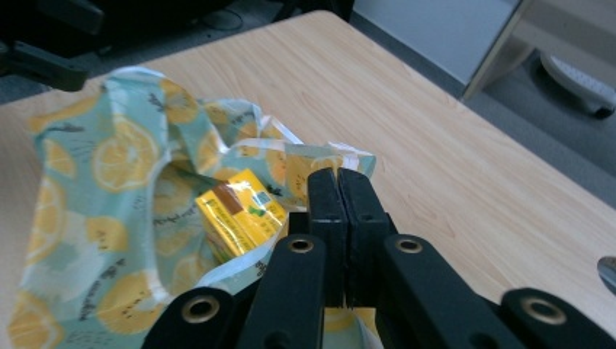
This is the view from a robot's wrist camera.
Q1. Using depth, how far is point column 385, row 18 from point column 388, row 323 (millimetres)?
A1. The distance is about 1663 millimetres.

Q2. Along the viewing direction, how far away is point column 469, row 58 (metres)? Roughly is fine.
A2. It's 1.32 metres away.

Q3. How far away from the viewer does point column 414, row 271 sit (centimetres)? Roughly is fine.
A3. 6 centimetres from the camera.

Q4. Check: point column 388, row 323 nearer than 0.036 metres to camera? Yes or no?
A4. No

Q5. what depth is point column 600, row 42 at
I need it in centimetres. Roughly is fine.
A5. Roughly 102 centimetres.

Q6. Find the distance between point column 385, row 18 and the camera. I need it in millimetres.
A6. The depth is 1497 millimetres.

